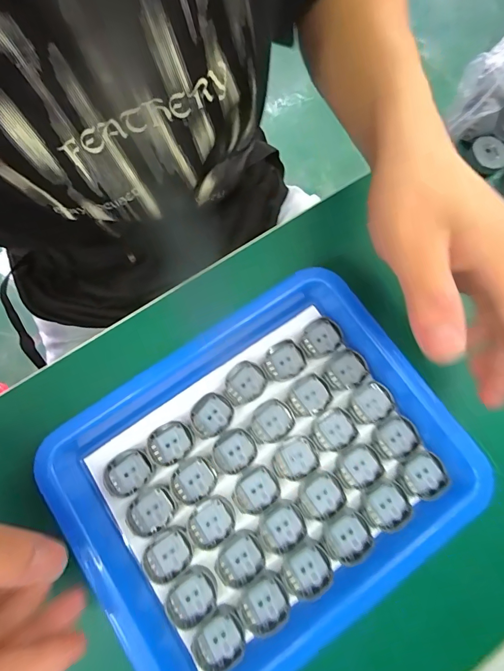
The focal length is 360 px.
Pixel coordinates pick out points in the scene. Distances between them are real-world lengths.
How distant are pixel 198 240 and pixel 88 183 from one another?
0.134 meters

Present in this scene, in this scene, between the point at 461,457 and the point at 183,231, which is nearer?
the point at 461,457

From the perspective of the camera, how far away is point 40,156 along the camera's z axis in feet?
0.661

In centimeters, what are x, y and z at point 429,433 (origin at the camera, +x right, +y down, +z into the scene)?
(10.9, 6.1, 22.3)

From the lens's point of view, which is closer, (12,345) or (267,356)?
(267,356)

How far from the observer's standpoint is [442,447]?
0.220 m

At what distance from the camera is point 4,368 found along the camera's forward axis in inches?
37.27

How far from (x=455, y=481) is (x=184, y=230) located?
0.293 m

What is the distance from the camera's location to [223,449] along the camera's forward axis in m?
0.224

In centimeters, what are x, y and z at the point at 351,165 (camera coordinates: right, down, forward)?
(29.2, -49.9, 106.0)

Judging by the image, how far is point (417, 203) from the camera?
162mm

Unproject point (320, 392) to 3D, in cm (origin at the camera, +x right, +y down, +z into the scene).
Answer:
(4.4, 3.7, 23.5)

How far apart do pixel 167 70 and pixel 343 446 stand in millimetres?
239

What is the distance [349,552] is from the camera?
210 mm

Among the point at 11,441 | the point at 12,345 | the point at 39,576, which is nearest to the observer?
the point at 39,576

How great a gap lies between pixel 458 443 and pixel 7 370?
3.460ft

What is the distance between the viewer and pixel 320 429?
9.04 inches

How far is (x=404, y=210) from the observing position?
6.49 inches

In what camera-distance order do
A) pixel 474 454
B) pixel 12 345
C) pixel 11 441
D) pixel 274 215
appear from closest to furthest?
pixel 474 454
pixel 11 441
pixel 274 215
pixel 12 345

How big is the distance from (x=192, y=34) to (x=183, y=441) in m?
0.225

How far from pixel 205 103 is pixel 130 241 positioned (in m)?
0.152

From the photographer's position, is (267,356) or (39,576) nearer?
(39,576)

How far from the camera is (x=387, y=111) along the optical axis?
0.632 ft
